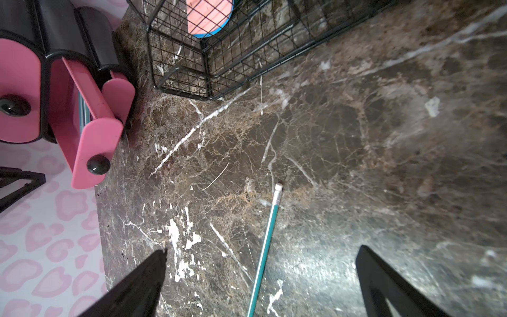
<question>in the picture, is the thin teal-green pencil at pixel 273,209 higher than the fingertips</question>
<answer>Yes.</answer>
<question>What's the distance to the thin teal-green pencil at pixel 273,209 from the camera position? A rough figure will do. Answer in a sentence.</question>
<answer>From where the picture was taken, the thin teal-green pencil at pixel 273,209 is about 7 inches away.</answer>
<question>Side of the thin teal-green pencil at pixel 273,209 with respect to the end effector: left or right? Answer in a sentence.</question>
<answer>The thin teal-green pencil at pixel 273,209 lies to the gripper's right.</answer>
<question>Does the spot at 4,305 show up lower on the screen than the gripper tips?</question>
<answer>Yes.</answer>
